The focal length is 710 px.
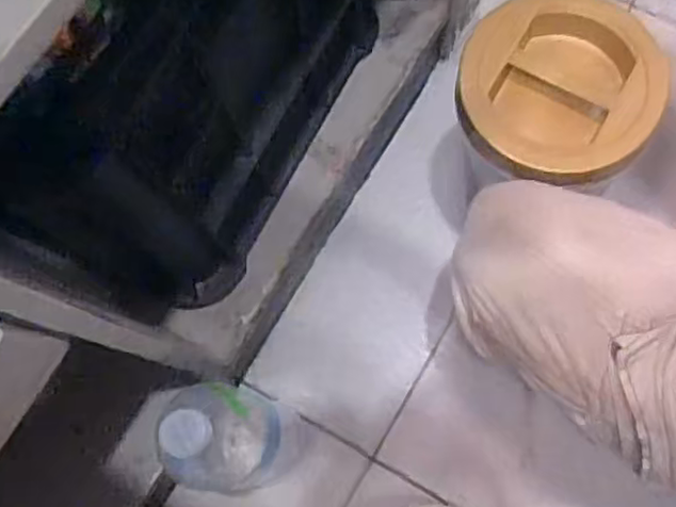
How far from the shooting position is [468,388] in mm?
690

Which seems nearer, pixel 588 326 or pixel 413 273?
pixel 588 326

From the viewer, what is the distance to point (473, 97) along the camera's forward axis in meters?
0.552

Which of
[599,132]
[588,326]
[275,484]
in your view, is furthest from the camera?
[275,484]

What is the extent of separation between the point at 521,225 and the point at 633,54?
7.19 inches

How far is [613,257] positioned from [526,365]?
98 millimetres

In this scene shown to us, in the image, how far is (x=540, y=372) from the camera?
1.569 ft

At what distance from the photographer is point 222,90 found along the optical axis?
499 mm

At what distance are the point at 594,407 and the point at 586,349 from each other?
4.0cm

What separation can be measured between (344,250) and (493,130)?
0.252 meters

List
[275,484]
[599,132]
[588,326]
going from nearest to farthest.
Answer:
[588,326] < [599,132] < [275,484]

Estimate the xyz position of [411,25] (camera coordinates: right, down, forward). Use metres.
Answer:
(0.075, -0.231, 0.716)

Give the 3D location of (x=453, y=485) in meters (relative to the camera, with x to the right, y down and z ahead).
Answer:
(0.114, 0.228, 0.681)

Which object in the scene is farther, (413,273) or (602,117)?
(413,273)

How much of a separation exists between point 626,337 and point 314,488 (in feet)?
1.239

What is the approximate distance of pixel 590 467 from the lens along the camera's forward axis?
65.7 cm

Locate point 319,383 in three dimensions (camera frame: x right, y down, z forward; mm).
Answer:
(-18, 133, 722)

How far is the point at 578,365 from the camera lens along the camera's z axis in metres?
0.456

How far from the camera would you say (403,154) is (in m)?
0.766

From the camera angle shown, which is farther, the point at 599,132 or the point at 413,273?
the point at 413,273

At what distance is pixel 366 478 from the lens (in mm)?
692

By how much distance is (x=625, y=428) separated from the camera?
442mm

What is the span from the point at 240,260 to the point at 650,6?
1.841ft
